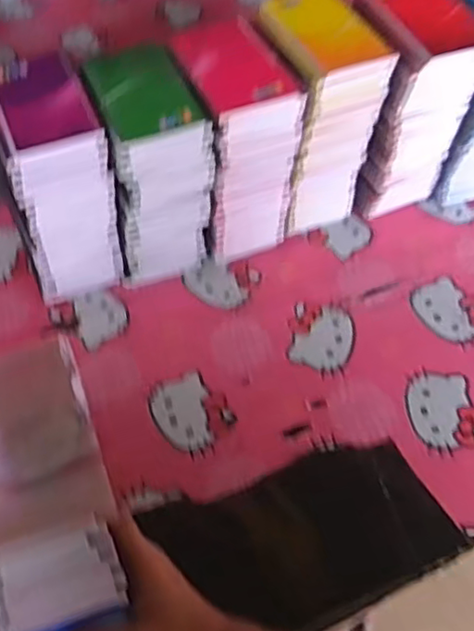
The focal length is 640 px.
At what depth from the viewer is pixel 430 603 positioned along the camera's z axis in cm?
146.5

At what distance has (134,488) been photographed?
24.44 inches

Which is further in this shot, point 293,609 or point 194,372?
point 194,372

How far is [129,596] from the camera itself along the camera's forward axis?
47.3cm

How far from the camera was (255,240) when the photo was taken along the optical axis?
0.767 m

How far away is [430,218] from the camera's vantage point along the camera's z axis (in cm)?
85.1

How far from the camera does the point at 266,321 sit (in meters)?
0.733

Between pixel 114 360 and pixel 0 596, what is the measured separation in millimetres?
287

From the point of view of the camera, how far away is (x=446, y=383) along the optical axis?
0.715 meters

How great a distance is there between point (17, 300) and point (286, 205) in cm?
33.2

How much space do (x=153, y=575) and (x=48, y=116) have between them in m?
0.389

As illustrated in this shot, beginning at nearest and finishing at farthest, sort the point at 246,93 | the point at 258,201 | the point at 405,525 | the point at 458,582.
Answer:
the point at 246,93 → the point at 405,525 → the point at 258,201 → the point at 458,582

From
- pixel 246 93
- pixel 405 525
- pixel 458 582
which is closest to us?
pixel 246 93

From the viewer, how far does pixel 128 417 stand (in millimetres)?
653

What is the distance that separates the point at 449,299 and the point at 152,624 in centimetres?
48.8

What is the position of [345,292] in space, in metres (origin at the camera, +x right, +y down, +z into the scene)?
(0.122, -0.029, 0.762)

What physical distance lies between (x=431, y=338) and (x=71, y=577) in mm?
470

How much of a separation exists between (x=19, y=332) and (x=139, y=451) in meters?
0.193

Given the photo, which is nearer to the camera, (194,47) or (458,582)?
(194,47)

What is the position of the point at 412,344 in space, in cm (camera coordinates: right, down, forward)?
(18.8, 2.9, 73.9)

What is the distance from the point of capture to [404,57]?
0.630 metres

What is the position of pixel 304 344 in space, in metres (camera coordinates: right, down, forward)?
(0.070, 0.030, 0.720)
